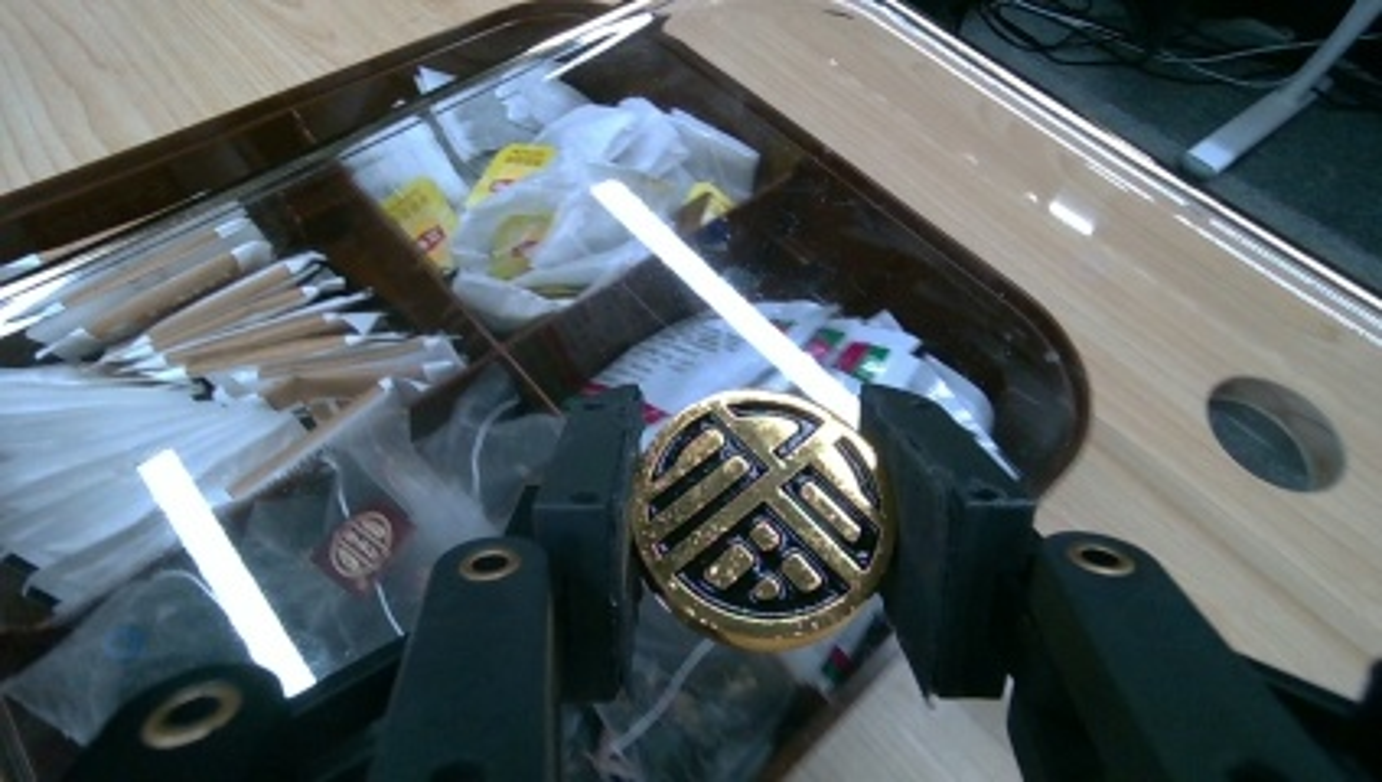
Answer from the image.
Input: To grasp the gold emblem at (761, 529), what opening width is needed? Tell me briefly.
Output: Best guess: 3.0 centimetres.
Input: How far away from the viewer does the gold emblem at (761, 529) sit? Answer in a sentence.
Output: It's roughly 8.3 centimetres from the lens.
